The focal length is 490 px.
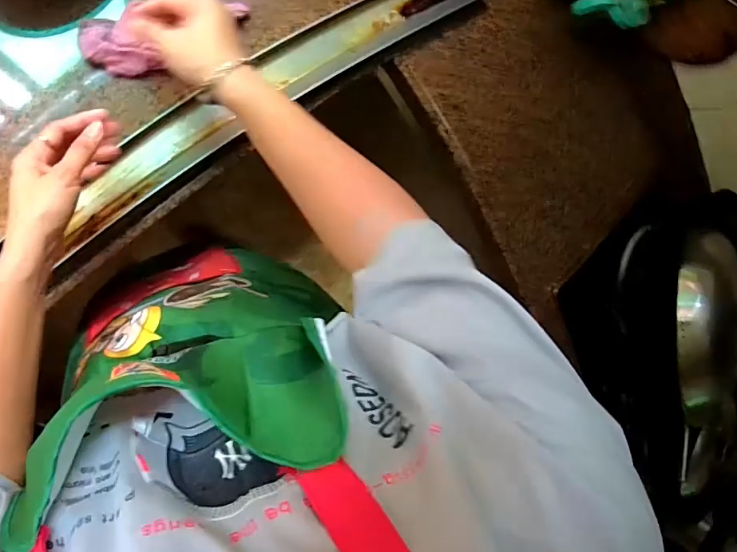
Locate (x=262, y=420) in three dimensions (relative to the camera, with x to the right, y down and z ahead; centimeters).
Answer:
(-5.3, 7.4, 24.0)

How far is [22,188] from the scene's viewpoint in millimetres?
296

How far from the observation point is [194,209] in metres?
1.085

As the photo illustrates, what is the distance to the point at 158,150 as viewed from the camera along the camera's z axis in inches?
19.57

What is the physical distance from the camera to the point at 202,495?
0.202 m

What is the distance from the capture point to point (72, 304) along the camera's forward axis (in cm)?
85.7

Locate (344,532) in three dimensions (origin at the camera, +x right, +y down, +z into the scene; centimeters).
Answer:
(-0.5, 10.0, 17.4)

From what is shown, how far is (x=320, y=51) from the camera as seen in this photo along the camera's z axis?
548 millimetres

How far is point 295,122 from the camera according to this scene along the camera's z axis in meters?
0.358

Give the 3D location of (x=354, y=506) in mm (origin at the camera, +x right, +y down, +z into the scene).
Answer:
(-2, 93, 185)

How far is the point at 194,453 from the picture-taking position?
0.240 metres

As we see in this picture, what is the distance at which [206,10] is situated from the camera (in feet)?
1.186
